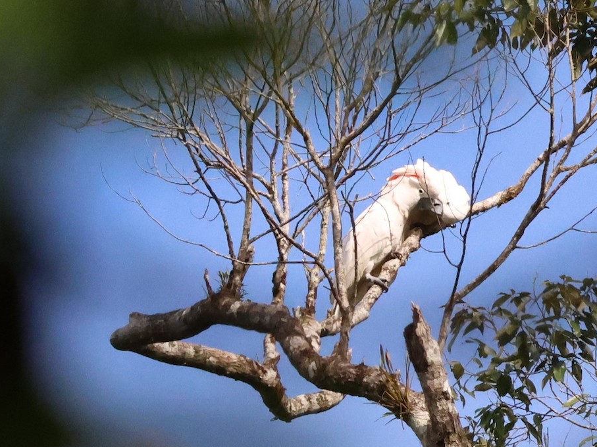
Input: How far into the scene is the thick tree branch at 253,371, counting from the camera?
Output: 9.4 feet
